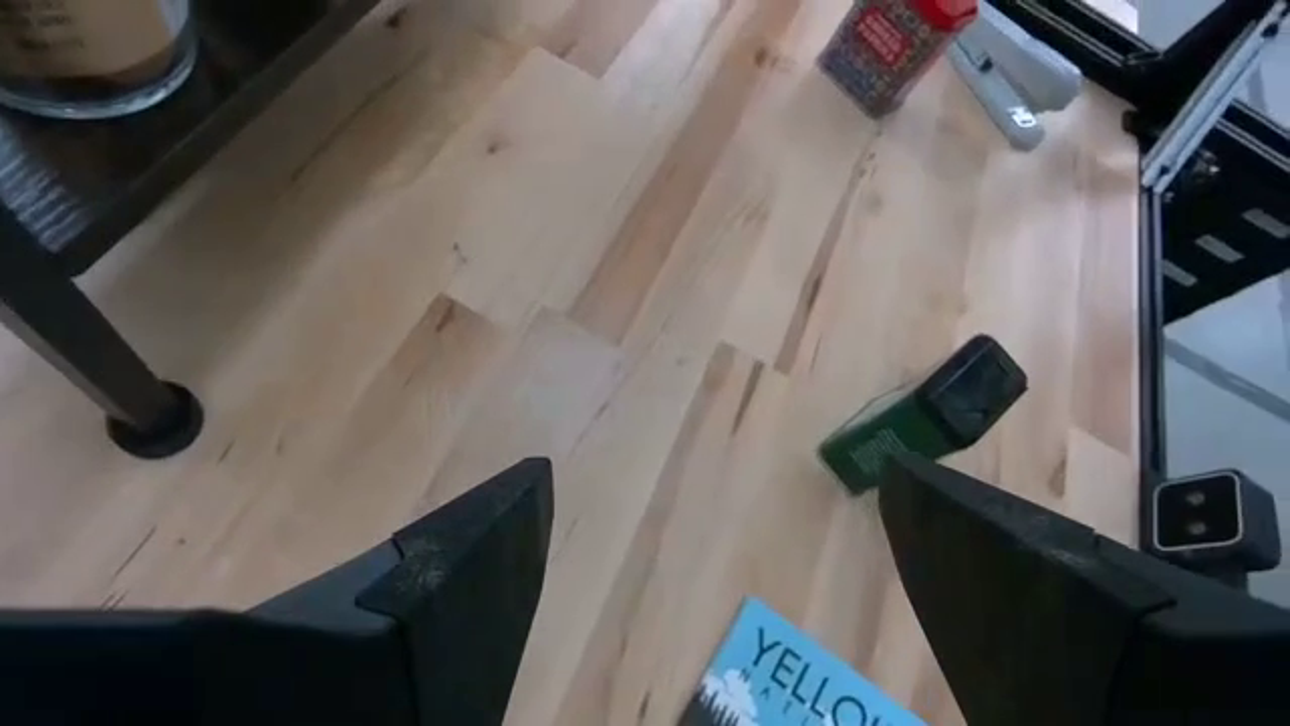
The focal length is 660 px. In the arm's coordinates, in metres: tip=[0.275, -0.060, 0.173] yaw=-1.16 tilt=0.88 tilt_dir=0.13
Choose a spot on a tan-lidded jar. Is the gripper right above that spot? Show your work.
Tan-lidded jar: pixel (95, 53)
Going straight down, the gripper lands at: (533, 617)
Offset right in the picture ≈ -0.142 m
Offset up in the picture ≈ 0.113 m
Picture right, in the arm's axes = (cos(yaw), sin(yaw)) = (cos(-1.16), sin(-1.16)) = (0.399, -0.917)
Picture up, in the arm's axes = (-sin(yaw), cos(yaw)) = (0.917, 0.399)
Move = offset right · picture right + offset up · picture up = -0.142 · (0.399, -0.917) + 0.113 · (0.917, 0.399) = (0.047, 0.175) m
New position = tip + move = (0.275, -0.060) + (0.047, 0.175) = (0.322, 0.115) m
Length of the move = √(0.047² + 0.175²) = 0.181 m
Lined up (within 0.02 m)? 0.181 ≥ 0.02, so no
